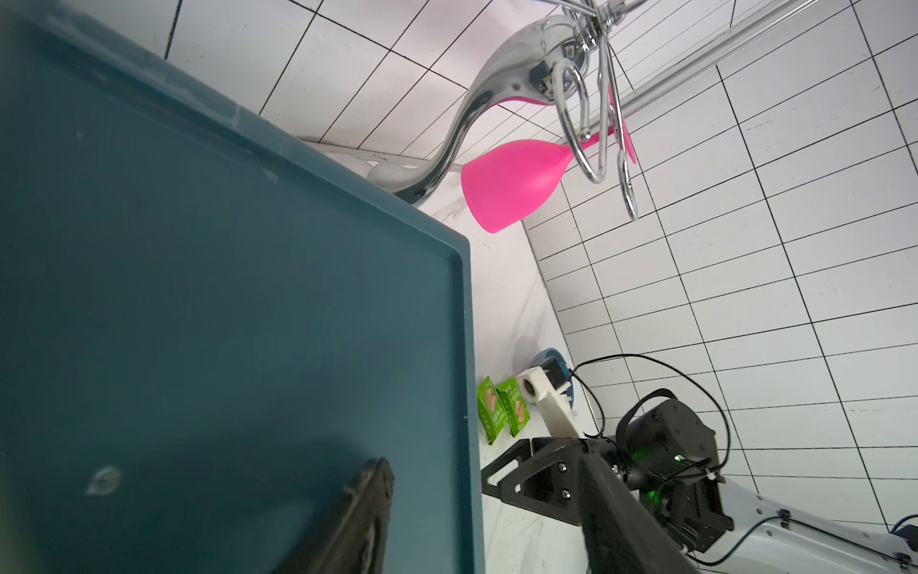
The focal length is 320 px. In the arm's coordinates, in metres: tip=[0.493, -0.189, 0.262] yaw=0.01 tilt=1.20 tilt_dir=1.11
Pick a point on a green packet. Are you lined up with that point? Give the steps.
Green packet: at (492, 415)
Going straight down, the gripper lands at: (411, 471)
Error right in the picture ≈ 0.317 m
Error up in the picture ≈ 0.076 m
Picture right, in the arm's axes = (cos(yaw), sin(yaw)) = (cos(0.01), sin(0.01)) = (1.000, 0.010)
Picture up, in the arm's axes = (-sin(yaw), cos(yaw)) = (-0.010, 1.000)
Move = error right * picture right + error up * picture up = 0.317 * (1.000, 0.010) + 0.076 * (-0.010, 1.000) = (0.316, 0.079) m
Goal = tip + move = (0.493, -0.189) + (0.316, 0.079) = (0.809, -0.110) m
Distance to move = sqrt(0.316^2 + 0.079^2) = 0.326 m
Lined up (within 0.02 m)? 0.326 >= 0.02, so no
